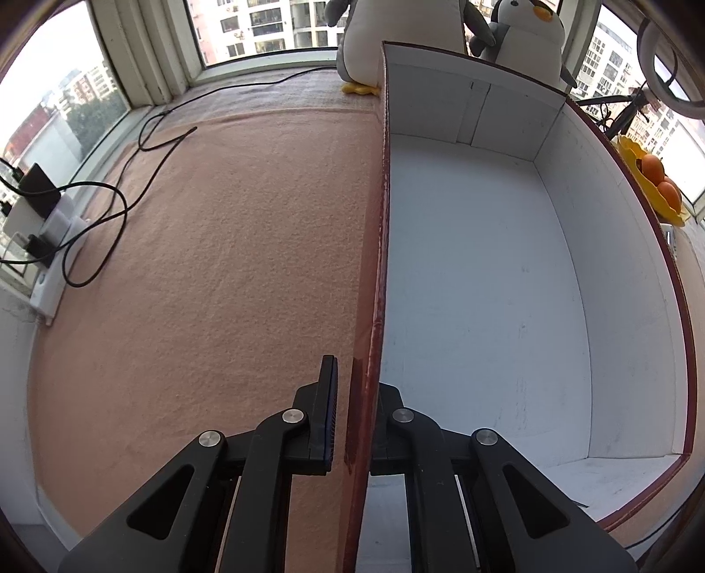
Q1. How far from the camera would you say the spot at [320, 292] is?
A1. Estimated at 0.174 m.

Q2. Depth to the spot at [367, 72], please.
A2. That's 0.259 m.

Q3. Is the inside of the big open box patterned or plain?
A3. It is plain, with just a few faint marks and scuffs.

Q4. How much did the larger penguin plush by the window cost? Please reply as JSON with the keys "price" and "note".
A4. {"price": null, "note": "The photo doesn't show what the plush cost."}

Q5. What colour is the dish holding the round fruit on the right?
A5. The dish is yellow.

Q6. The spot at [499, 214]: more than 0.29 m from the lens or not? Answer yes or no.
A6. no

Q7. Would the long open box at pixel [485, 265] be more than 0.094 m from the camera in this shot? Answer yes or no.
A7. yes

